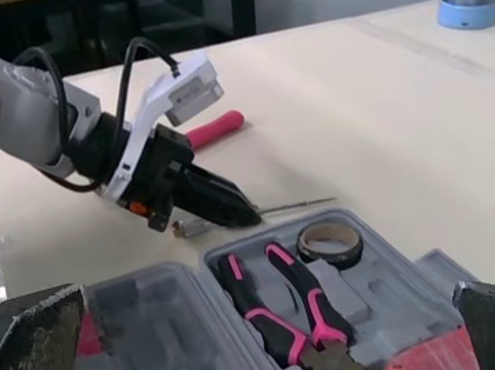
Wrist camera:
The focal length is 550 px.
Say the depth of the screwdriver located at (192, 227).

40.8 cm.

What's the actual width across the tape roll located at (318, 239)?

4.2 cm.

